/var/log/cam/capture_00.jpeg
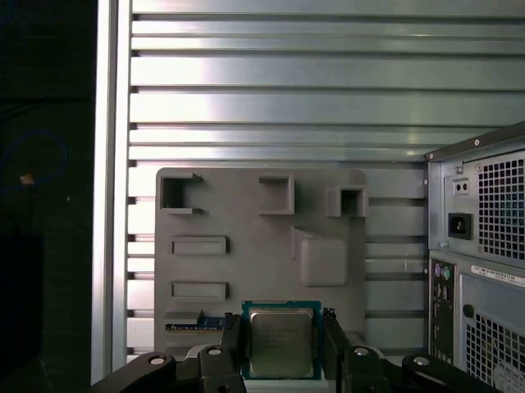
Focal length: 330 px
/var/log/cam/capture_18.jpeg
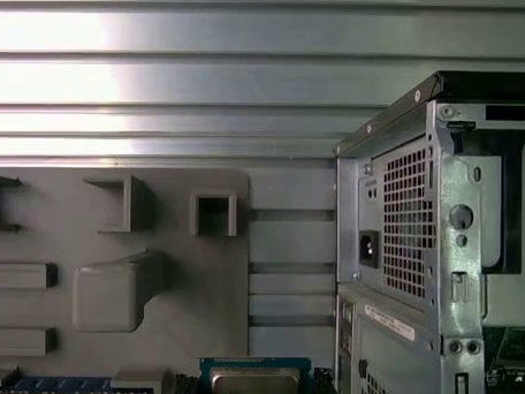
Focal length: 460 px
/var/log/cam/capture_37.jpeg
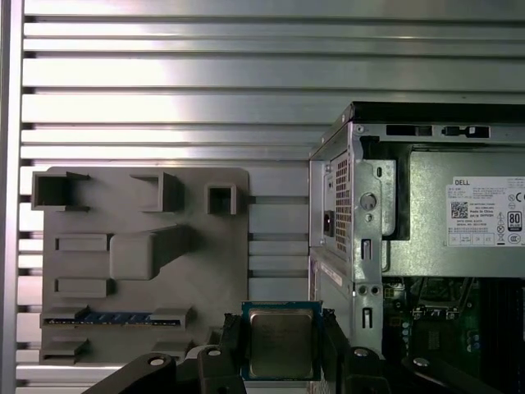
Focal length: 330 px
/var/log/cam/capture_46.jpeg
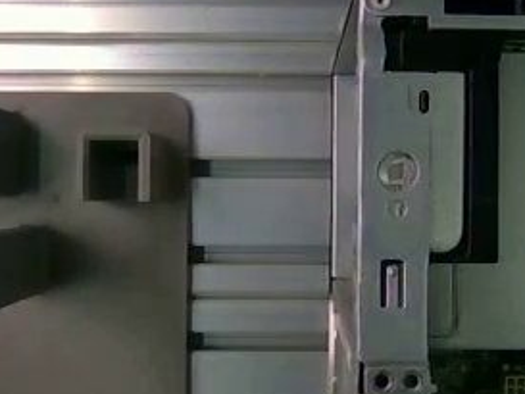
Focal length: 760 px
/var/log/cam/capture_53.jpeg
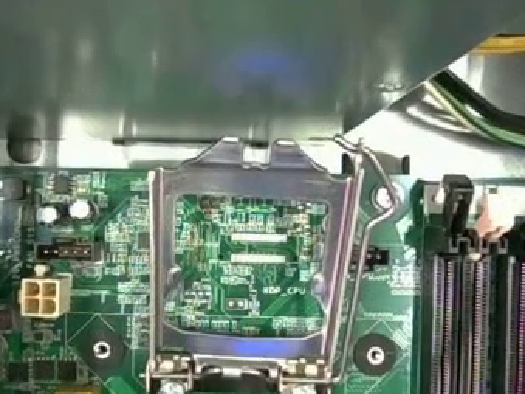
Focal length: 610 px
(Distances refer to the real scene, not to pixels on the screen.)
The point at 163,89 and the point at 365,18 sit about 1.9 inches from each other.
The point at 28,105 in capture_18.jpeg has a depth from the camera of 13.3 inches.
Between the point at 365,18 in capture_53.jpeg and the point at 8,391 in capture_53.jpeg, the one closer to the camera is the point at 365,18 in capture_53.jpeg.
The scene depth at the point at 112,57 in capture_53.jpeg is 3.6 inches.
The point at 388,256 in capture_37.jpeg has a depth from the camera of 7.6 inches.
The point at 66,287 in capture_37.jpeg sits 13.1 inches from the camera.
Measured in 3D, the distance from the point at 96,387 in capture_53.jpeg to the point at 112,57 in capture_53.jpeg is 4.1 inches.
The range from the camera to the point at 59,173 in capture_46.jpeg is 13.8 inches.
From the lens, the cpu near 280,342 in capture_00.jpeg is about 5.7 inches away.
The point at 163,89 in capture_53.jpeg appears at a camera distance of 4.3 inches.
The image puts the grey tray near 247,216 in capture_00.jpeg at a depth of 13.3 inches.
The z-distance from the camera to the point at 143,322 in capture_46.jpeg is 13.8 inches.
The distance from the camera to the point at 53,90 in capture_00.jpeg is 46.3 inches.
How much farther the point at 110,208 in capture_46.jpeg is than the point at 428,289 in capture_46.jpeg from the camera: 6.3 inches.
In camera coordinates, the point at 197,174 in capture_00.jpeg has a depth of 13.4 inches.
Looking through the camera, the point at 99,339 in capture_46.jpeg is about 13.8 inches away.
